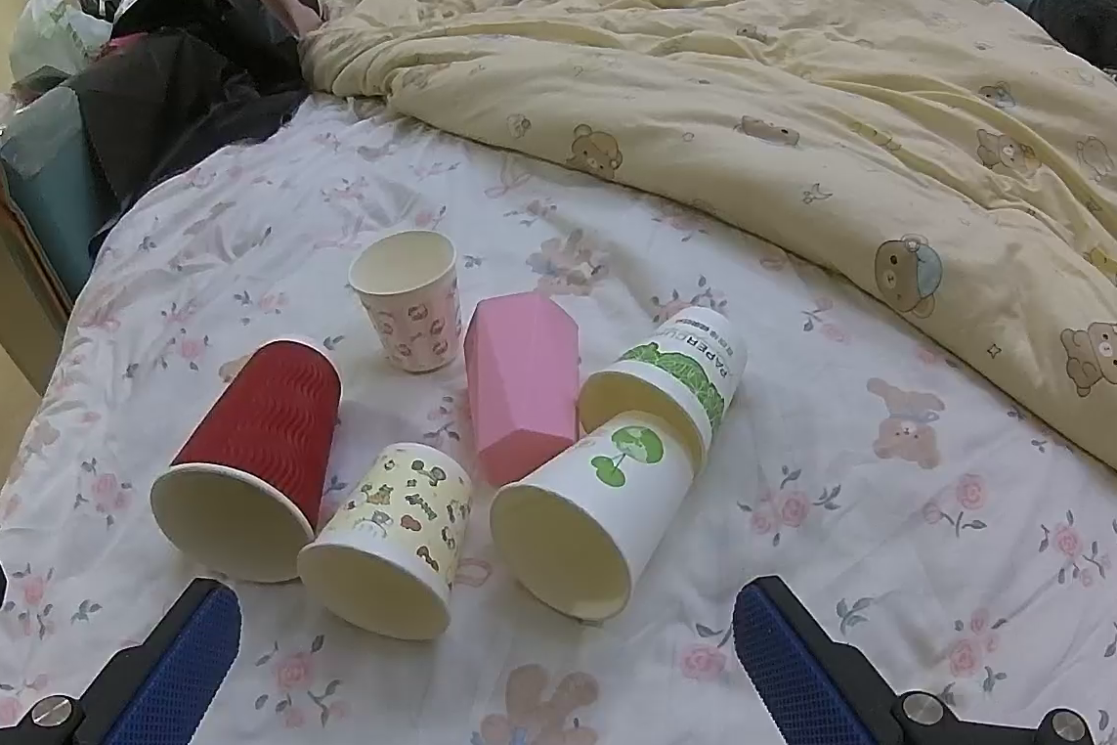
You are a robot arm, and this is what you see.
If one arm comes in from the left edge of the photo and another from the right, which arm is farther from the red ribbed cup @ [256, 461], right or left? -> right
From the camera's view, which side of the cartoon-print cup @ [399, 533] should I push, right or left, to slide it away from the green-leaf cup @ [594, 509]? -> right
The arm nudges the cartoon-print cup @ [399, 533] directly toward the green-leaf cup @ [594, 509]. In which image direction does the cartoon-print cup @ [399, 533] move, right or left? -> right
